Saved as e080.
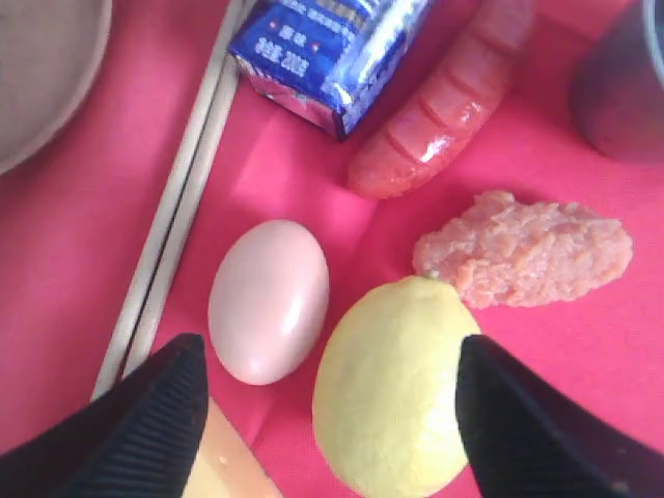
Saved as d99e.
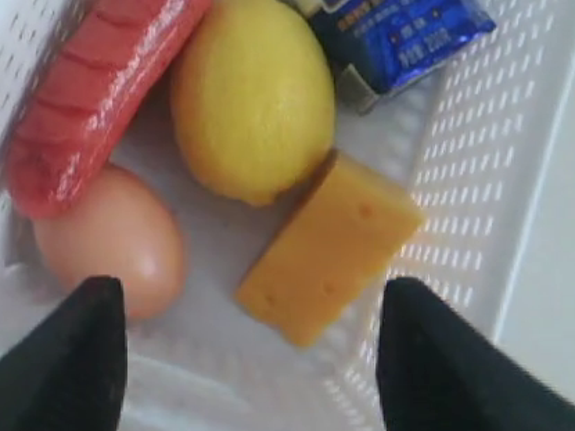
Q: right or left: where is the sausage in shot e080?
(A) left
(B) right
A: B
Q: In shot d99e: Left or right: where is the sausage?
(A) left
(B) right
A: A
